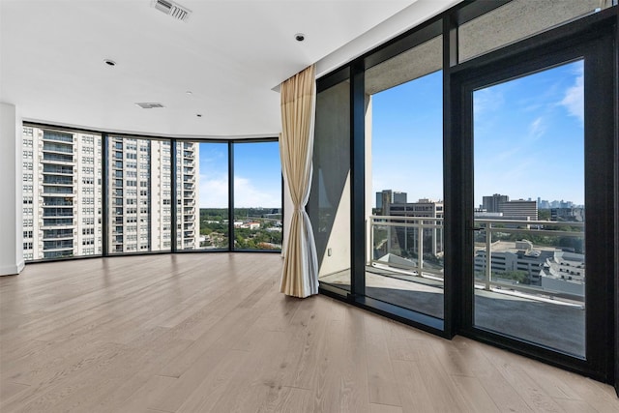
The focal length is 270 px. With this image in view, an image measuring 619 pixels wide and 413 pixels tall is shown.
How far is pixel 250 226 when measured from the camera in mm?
6262

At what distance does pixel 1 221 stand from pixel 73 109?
2052 mm

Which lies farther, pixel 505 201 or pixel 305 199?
pixel 305 199

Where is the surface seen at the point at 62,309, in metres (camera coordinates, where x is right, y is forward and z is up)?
(-2.51, 2.71, -1.05)

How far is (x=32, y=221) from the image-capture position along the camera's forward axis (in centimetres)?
489

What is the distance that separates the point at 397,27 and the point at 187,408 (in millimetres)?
3092

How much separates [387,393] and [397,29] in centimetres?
273

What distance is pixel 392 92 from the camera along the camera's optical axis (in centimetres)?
398

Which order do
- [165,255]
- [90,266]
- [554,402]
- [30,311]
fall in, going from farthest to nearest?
[165,255], [90,266], [30,311], [554,402]

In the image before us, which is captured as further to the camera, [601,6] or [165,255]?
[165,255]

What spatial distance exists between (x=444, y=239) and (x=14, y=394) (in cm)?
288

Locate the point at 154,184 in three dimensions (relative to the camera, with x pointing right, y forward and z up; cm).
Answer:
(-342, 589, 49)

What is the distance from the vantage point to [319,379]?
5.24ft

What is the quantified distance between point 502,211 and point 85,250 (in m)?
6.98

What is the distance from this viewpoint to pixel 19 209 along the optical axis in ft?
14.6

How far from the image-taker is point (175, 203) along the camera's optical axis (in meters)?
6.07

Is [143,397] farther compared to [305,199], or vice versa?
[305,199]

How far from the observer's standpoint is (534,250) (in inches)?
74.9

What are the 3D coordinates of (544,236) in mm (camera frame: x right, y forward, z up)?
(1615, 1842, -206)

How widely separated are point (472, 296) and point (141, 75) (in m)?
4.12

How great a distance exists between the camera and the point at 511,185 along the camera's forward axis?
2012 mm

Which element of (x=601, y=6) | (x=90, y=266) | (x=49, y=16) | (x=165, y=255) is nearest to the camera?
(x=601, y=6)

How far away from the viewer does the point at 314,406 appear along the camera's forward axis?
138cm
